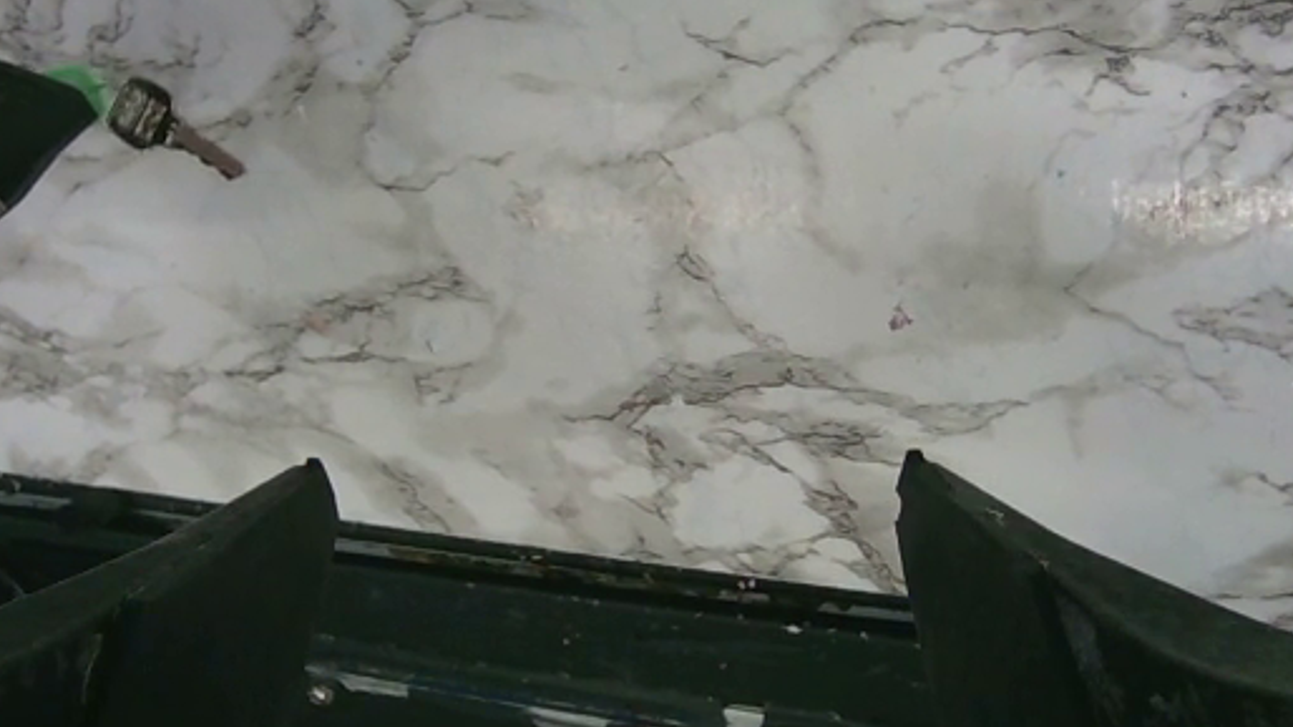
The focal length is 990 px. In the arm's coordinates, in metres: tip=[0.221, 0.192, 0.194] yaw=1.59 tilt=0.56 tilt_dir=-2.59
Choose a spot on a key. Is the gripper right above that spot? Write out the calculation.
Key: pixel (139, 119)
Where the gripper would land: (808, 204)
Error right in the image ≈ -0.246 m
Error up in the image ≈ 0.020 m
Image right, in the arm's axes = (cos(yaw), sin(yaw)) = (cos(1.59), sin(1.59)) = (-0.019, 1.000)
Image up, in the arm's axes = (-sin(yaw), cos(yaw)) = (-1.000, -0.019)
Move = error right × image right + error up × image up = -0.246 × (-0.019, 1.000) + 0.020 × (-1.000, -0.019) = (-0.015, -0.246) m
New position = tip + move = (0.221, 0.192) + (-0.015, -0.246) = (0.206, -0.054) m
Distance to move = √((-0.015)² + (-0.246)²) = 0.246 m
Lined up (within 0.02 m)? 0.246 ≥ 0.02, so no
